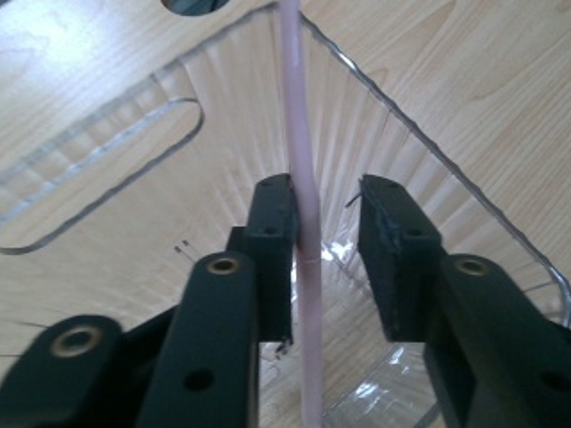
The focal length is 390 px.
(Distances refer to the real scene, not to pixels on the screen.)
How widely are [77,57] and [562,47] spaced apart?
0.946ft

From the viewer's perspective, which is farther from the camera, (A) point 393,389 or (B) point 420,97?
(B) point 420,97

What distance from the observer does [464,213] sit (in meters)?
0.187

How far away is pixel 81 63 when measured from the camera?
235 millimetres

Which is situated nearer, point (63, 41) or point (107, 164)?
point (107, 164)

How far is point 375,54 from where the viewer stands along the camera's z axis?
22.5cm

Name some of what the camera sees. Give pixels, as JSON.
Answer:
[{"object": "clear ribbed plastic cup", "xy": [461, 204]}, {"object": "thin pale pink toothbrush handle", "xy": [298, 134]}]

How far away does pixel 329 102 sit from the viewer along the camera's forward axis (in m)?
0.214

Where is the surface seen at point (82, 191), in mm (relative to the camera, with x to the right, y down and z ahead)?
(-104, -12, 203)

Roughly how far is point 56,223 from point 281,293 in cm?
16.3

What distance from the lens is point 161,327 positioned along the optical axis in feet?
0.232

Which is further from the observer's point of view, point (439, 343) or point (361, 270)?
point (361, 270)

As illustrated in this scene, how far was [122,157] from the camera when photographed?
0.209 metres

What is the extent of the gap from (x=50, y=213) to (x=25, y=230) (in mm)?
14

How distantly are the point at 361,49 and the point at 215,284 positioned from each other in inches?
7.85

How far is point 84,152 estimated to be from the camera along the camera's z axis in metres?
0.212

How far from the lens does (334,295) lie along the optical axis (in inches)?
6.94

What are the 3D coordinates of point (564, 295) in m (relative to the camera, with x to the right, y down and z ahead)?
(0.127, 0.037, 0.170)
